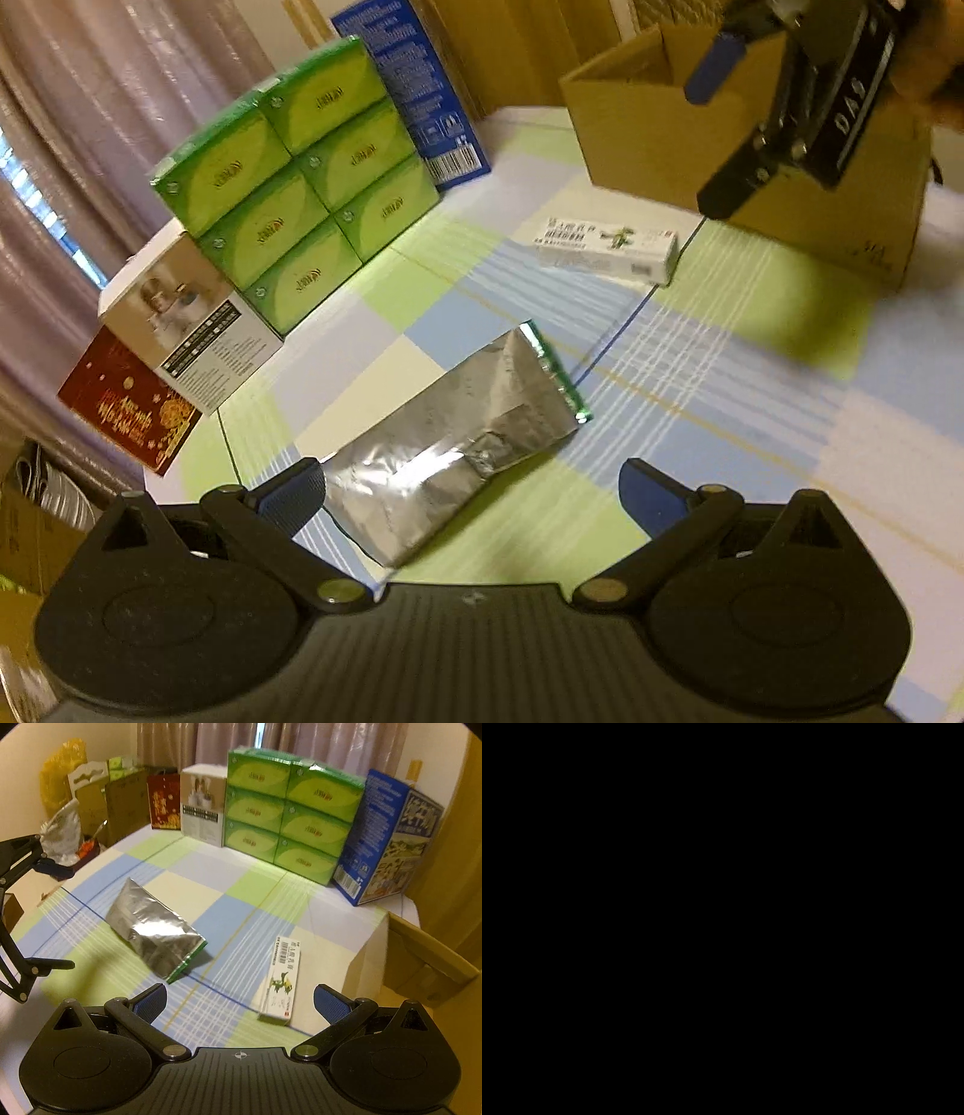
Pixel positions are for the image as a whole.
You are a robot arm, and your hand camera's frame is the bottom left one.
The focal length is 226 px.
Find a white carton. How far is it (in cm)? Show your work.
Position in the image: (281, 982)
Edges: (266, 977), (297, 983)
Apparent size = √((297 − 266)² + (983 − 977)²) = 32 px
True size ≈ 4.0 cm
Depth = focal length × true size / apparent size = 226 × 4.0 / 32 = 28.2 cm
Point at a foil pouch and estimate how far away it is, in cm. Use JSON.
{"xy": [157, 930], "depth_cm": 28.8}
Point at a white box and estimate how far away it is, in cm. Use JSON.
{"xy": [203, 804], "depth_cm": 44.4}
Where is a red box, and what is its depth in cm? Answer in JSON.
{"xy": [163, 802], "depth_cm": 47.9}
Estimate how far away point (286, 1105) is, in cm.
3.8
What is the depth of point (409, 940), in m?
0.230
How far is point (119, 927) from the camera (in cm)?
29.5
